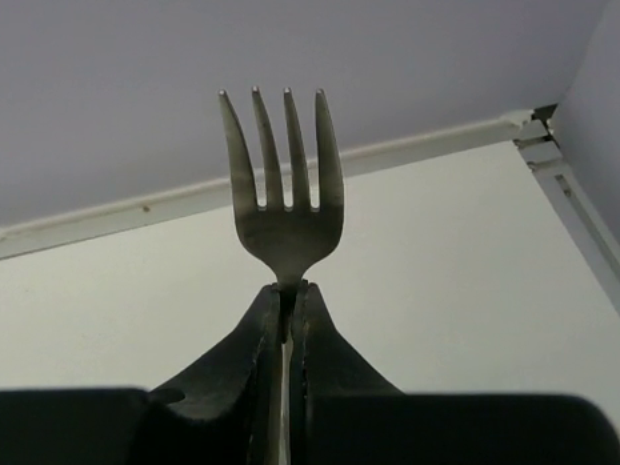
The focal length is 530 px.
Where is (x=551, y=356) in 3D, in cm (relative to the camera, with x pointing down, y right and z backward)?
(9.0, 17.6, -38.1)

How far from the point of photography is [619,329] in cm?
38.9

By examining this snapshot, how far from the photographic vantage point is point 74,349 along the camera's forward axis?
0.399 meters

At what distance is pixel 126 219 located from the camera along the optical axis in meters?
0.465

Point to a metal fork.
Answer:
(279, 188)

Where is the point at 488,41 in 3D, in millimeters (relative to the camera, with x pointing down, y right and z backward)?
(-154, 145, -423)

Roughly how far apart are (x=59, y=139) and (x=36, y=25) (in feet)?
0.326

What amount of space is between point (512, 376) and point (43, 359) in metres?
0.347

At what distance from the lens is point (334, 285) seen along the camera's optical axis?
0.418m

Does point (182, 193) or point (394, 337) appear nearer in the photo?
point (394, 337)

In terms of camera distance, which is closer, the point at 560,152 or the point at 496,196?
the point at 496,196

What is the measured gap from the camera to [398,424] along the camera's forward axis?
0.032 metres

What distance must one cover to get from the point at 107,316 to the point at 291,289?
1.043ft

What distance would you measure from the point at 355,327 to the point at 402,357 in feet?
0.134

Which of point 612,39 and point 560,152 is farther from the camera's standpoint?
point 560,152

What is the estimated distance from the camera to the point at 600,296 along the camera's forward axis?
0.404 meters

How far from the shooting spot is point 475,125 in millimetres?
505

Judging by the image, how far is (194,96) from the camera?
396mm
